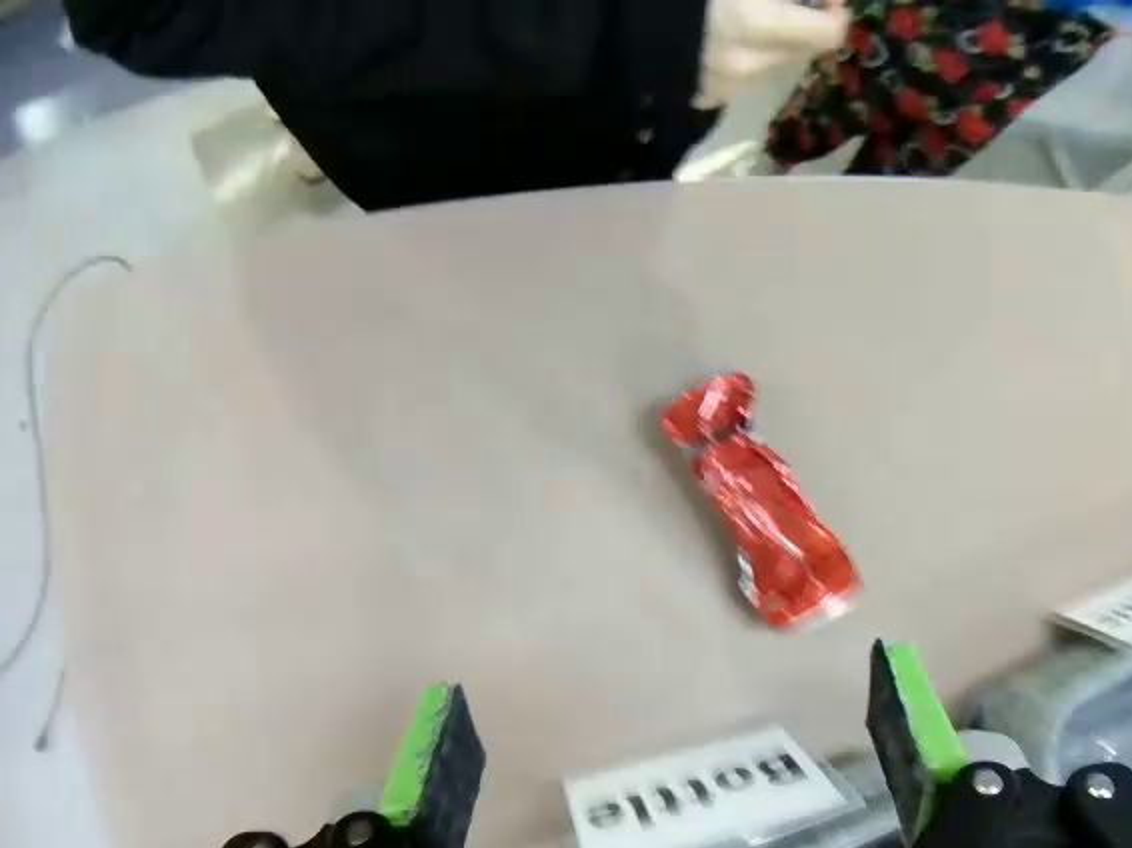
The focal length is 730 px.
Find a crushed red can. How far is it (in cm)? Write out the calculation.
Pixel: (803, 579)
Edges: (694, 390), (822, 621)
Span in the image = √((822 - 694)² + (621 - 390)²) = 264 px
Actual span ≈ 12.3 cm
Depth = focal length × actual span / span in the image = 730 × 12.3 / 264 = 34.0 cm
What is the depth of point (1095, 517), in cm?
43.1
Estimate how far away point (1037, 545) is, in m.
0.41
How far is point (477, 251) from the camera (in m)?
0.37
